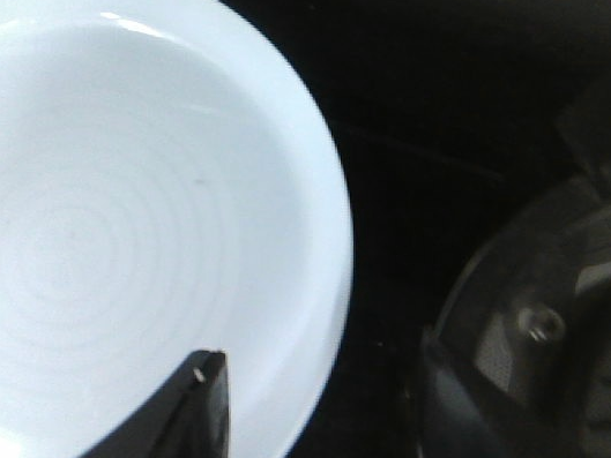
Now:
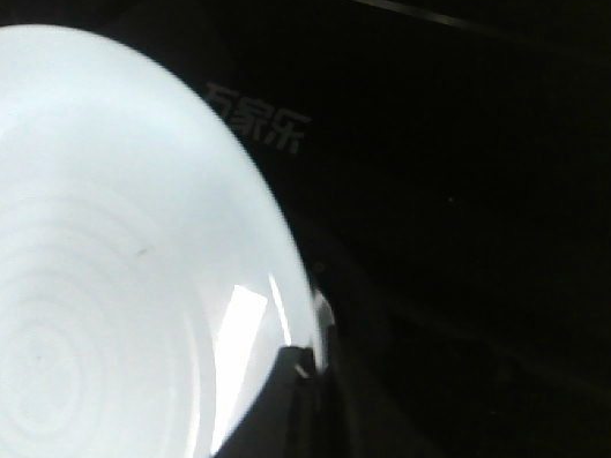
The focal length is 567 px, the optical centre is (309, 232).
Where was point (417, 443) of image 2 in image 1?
on the gripper
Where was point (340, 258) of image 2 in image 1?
out of view
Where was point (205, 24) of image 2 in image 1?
out of view
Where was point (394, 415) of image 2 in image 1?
on the gripper
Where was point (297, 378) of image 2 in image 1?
on the gripper
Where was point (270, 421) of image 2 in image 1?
on the gripper
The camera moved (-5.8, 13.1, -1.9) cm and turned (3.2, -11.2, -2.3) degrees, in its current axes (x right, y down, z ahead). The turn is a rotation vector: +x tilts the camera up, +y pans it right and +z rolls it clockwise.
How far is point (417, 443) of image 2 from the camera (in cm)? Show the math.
Match in image 1: it moves with the camera, so can't triangulate
Depth by eye ≈ 7.7 cm
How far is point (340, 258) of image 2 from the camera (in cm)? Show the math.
Match in image 1: out of view, so can't triangulate
Depth by eye ≈ 19.2 cm
